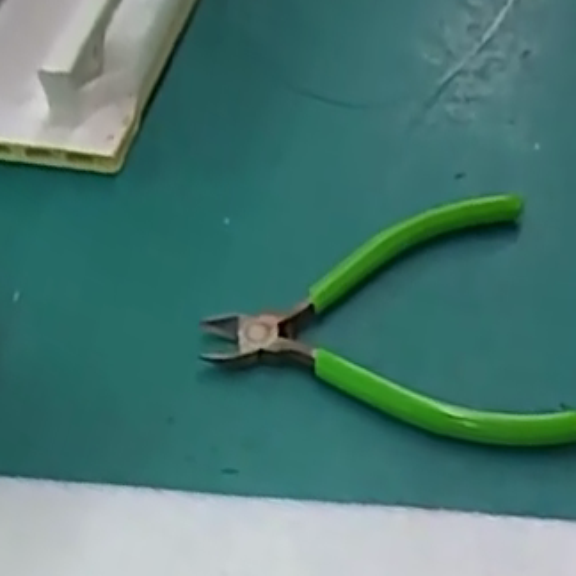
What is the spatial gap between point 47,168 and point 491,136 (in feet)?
0.542

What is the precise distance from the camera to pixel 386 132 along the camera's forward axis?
1.267 feet

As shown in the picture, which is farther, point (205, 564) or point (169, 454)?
point (169, 454)

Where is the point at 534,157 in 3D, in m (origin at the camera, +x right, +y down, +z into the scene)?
(0.092, -0.049, 0.369)

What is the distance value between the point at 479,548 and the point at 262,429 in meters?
0.077

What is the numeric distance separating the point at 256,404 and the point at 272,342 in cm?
2.0

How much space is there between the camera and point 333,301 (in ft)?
1.051

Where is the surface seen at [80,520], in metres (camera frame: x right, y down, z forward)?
(-0.056, 0.063, 0.270)

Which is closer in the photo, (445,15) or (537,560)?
(537,560)

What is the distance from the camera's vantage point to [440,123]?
380 mm

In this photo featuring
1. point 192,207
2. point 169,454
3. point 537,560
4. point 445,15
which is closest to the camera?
point 537,560

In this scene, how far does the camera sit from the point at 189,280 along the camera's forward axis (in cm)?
34.6

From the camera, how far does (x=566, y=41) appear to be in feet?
1.375

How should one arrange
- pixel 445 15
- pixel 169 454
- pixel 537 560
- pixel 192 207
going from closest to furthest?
1. pixel 537 560
2. pixel 169 454
3. pixel 192 207
4. pixel 445 15

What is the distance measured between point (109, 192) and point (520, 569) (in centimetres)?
20.1

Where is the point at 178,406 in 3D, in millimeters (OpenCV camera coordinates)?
(-34, 37, 313)

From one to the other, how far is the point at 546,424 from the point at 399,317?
0.060 meters

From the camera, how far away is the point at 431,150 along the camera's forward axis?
372mm

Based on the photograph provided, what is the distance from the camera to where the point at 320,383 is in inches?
12.05

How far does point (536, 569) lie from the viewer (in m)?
0.255

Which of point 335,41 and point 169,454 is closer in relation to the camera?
point 169,454

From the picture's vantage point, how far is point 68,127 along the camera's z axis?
0.370 m

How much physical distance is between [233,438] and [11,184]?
0.458 ft
